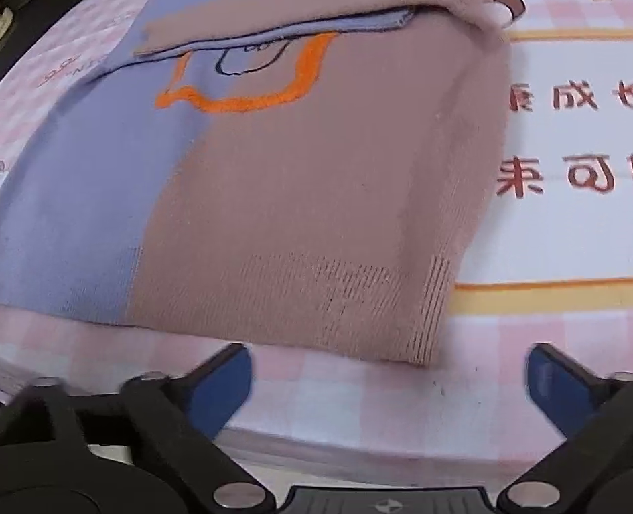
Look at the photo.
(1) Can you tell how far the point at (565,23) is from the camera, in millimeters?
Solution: ~287 millimeters
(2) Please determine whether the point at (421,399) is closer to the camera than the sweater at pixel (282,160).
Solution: yes
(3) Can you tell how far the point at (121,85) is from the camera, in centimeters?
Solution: ~39.9 centimeters
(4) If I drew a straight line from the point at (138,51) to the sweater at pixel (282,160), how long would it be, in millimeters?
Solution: ~237 millimeters
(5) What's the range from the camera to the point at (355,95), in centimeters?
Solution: ~28.8 centimeters
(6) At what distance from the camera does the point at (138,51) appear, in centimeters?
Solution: ~40.7 centimeters
